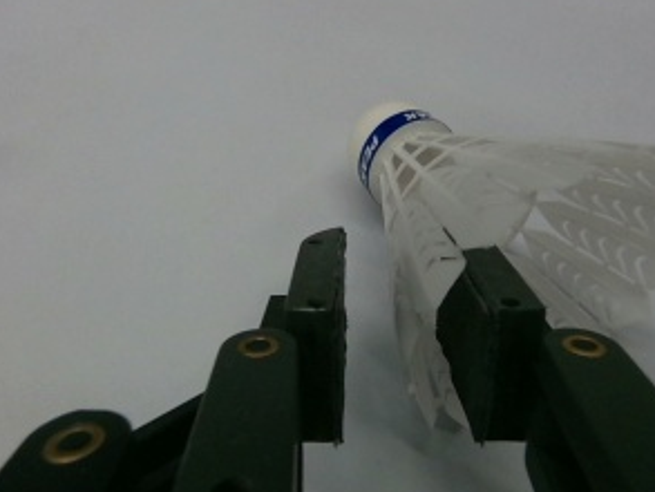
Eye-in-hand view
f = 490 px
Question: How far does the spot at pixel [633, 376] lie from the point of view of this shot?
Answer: Around 0.058 metres.

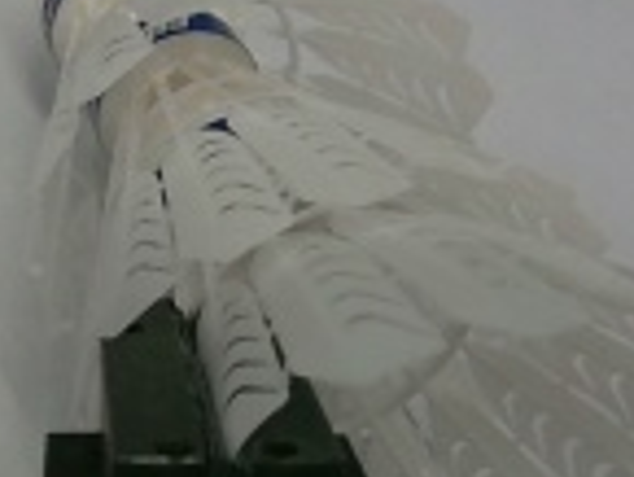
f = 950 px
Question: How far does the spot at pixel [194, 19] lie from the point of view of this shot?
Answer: Around 0.140 metres.

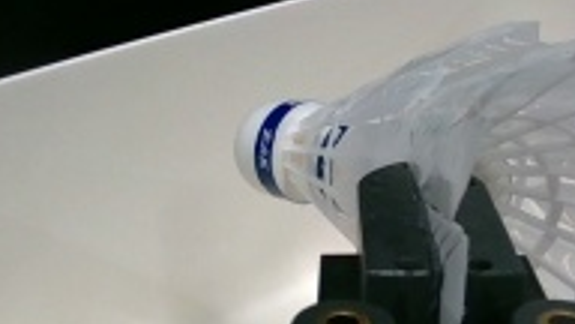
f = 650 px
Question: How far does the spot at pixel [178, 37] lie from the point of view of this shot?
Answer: Around 0.227 metres.

